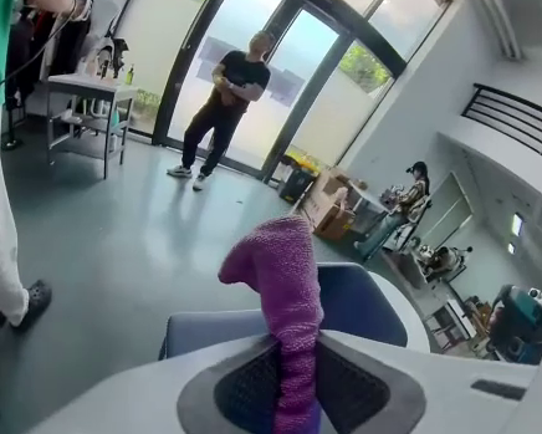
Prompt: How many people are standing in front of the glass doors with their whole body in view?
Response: One person is standing there in full view.

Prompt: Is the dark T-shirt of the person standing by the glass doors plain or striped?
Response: Plain

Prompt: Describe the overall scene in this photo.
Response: This is a tilted view of a bright indoor workspace with a smooth grey-green floor and tall glass doors. A gripper in the foreground holds a fuzzy purple cloth above a white surface, with a blue seat-like object just beyond. People, a small table, cardboard boxes and assorted equipment are spread around the room.

Prompt: What is the Euclidean distance between the chair located at (359, 299) and point (315, 92)? [centimeters] Round it. Don't use digits.
Response: Two hundred sixty-one centimetres.

Prompt: Say which is nearer to the lens: point (173, 342) or point (128, 142).
Response: Point (173, 342).

Prompt: Can you tell how far point (315, 92) is from the camera? [centimeters] Round it. Don't use digits.
Response: Two hundred twenty-four centimetres.

Prompt: From where this photo was taken, how far away is the chair located at (359, 299)? [centimeters] Round it. Don't use digits.
Response: Forty-four centimetres.

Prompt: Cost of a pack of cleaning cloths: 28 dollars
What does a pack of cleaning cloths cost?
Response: A pack of cleaning cloths costs 28 dollars.

